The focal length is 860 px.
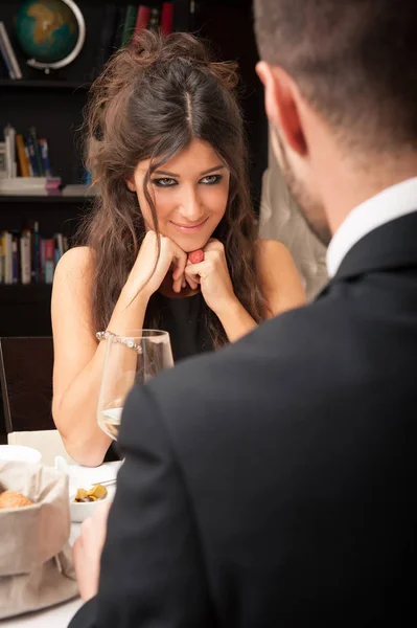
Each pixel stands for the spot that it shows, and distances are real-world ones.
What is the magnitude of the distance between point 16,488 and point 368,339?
63cm

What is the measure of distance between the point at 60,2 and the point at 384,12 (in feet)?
13.2

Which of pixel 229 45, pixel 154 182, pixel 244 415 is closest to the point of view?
pixel 244 415

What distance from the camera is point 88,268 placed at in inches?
80.0

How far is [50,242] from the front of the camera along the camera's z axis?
433cm

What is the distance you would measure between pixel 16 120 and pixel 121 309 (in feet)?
9.41

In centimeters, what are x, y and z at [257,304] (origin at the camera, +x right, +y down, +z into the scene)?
(12, -2, 207)

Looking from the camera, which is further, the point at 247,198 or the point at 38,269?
the point at 38,269

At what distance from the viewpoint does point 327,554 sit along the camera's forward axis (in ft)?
1.67

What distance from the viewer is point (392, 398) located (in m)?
0.50

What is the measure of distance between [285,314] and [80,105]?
4.12 m

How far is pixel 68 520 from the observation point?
98 centimetres

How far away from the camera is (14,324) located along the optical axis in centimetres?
437

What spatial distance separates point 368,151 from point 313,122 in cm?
5

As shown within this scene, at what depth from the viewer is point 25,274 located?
4.31 meters

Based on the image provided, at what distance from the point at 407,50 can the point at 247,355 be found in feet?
0.72

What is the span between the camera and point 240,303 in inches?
81.8

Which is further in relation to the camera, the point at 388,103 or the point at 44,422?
the point at 44,422

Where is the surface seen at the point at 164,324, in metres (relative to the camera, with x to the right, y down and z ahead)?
(-0.11, 0.03, 2.09)

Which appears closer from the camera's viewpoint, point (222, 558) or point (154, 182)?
point (222, 558)

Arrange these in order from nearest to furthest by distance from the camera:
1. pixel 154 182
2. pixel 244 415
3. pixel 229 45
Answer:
pixel 244 415, pixel 154 182, pixel 229 45

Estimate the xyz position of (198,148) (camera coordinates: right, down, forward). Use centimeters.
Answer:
(-2, -36, 185)

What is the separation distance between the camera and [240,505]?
513 millimetres
